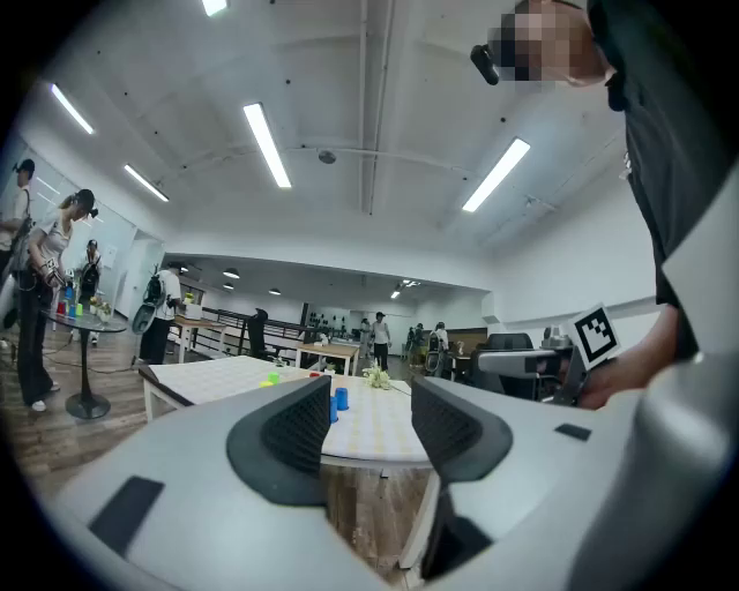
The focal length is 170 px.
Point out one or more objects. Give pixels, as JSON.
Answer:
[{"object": "blue cups", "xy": [334, 401]}]

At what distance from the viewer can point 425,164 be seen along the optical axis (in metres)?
2.18

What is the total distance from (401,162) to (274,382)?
9.641ft

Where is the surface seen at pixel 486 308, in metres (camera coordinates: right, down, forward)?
(2.371, 0.318, 3.263)

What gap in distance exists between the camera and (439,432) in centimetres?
6.8

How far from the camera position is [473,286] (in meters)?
3.19

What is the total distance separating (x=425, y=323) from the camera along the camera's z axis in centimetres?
524.5

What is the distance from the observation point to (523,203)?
7.231ft

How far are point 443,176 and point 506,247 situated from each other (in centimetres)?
199.8

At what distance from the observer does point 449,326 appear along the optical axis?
5.01 meters

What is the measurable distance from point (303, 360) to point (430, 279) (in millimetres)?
2733

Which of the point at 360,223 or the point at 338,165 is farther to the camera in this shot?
the point at 360,223

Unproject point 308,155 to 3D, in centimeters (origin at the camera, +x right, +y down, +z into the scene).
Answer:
(-104.9, -226.6, 231.2)

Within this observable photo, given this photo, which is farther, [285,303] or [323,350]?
[285,303]

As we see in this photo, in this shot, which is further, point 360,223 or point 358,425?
point 360,223

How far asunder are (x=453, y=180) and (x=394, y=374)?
443.0 cm

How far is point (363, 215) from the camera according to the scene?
11.289ft

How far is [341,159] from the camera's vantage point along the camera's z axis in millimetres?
2374
